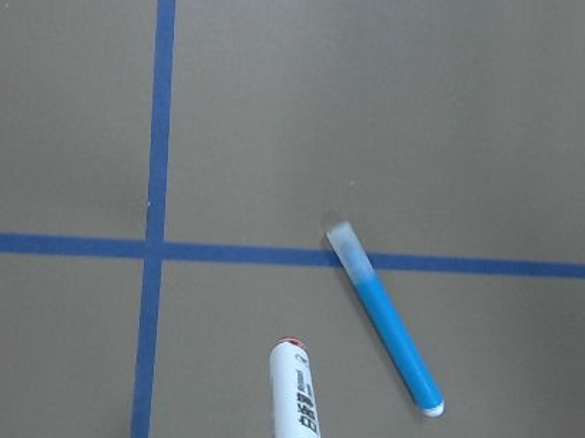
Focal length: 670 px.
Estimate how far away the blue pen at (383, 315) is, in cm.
42.7
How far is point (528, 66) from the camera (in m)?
0.456
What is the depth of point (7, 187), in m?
0.341
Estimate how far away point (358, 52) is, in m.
0.411
